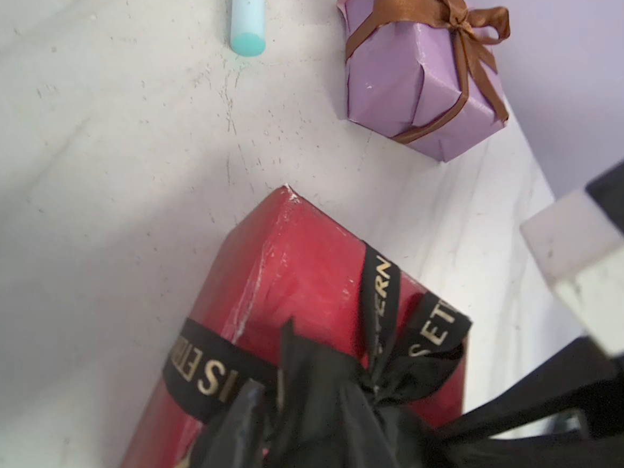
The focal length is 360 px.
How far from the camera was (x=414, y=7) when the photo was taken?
266 mm

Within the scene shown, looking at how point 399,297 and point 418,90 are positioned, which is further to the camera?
point 418,90

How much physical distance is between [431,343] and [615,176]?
0.356 ft

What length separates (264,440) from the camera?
7.8cm

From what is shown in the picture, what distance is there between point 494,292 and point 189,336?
34.1 centimetres

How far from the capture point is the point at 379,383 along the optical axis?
16.2 cm

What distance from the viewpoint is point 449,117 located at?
0.30m

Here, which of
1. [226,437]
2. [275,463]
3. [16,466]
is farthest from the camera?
[16,466]

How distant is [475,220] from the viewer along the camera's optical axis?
1.323ft

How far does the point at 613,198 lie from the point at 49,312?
0.704ft

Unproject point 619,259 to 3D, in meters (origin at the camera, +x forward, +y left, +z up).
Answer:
(0.084, -0.070, -0.005)

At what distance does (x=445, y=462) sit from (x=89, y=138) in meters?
0.23

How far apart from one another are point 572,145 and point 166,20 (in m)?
0.61

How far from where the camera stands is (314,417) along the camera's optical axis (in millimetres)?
114

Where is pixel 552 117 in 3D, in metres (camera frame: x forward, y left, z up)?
(0.569, -0.384, 0.176)

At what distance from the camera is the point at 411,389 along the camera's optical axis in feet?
0.57

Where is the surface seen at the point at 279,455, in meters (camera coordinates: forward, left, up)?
(0.103, 0.009, -0.056)

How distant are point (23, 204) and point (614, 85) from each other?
0.69 m

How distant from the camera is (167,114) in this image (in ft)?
0.72

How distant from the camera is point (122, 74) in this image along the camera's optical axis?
20.8 cm

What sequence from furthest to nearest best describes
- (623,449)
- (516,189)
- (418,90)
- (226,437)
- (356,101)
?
1. (516,189)
2. (356,101)
3. (418,90)
4. (623,449)
5. (226,437)

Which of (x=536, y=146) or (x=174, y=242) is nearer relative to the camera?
(x=174, y=242)

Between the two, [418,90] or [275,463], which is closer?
[275,463]
